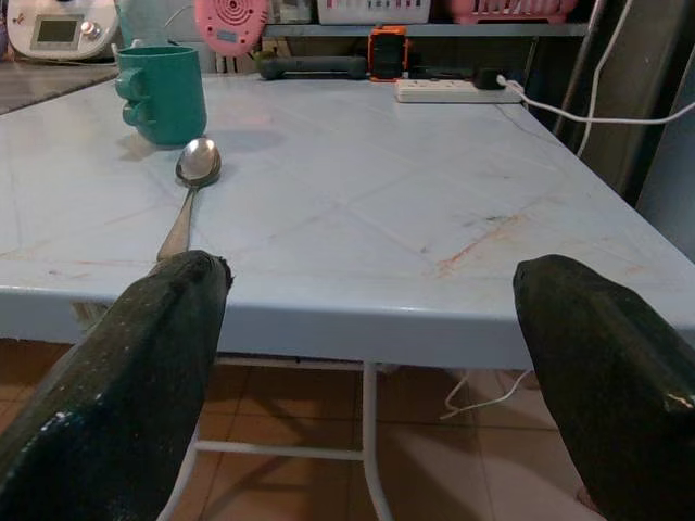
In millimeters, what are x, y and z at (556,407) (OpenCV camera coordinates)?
(40, 30, 84)

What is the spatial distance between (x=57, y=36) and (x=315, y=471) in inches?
42.40

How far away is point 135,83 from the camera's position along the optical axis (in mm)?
415

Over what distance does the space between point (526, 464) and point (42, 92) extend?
3.721ft

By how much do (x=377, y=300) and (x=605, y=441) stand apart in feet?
0.606

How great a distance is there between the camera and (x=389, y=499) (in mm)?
856

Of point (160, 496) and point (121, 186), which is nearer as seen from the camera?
point (160, 496)

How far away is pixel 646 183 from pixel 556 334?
34.35 inches

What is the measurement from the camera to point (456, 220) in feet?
1.094

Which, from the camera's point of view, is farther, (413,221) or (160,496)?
(413,221)

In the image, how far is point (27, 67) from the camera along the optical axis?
96.7 cm

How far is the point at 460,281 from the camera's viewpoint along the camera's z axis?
10.50 inches

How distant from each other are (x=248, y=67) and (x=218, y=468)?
823 millimetres

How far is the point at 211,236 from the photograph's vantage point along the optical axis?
1.027 ft

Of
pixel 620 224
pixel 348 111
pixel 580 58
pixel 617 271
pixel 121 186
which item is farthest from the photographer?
pixel 580 58

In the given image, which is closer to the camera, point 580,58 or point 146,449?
point 146,449

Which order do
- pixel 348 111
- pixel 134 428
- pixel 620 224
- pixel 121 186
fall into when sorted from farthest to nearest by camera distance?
pixel 348 111
pixel 121 186
pixel 620 224
pixel 134 428

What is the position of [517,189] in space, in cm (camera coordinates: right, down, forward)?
(15.0, -5.6, 38.3)

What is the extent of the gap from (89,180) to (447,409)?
34.99 inches

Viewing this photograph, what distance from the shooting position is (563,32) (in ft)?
2.702

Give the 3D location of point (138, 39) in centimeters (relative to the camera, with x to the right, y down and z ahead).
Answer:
(-33.5, -34.6, 71.3)

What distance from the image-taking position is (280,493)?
0.860 metres

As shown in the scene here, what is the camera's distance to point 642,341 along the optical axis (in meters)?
0.064
